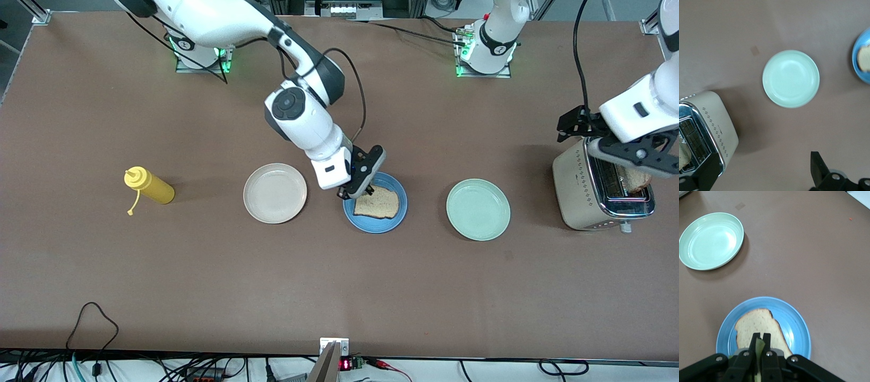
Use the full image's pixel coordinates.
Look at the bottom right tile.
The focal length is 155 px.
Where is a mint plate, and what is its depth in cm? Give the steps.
Pixel: (711, 240)
Endpoints: (679, 257), (742, 225)
Apparent size = √((742 − 679)² + (257 − 225)²) = 71 px
Actual size ≈ 19.9 cm
Distance from the camera = focal length × actual size ÷ apparent size = 155 × 19.9 ÷ 71 = 43.4 cm
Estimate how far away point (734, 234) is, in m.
0.444
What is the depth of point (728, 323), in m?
0.342
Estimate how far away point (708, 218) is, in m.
0.479
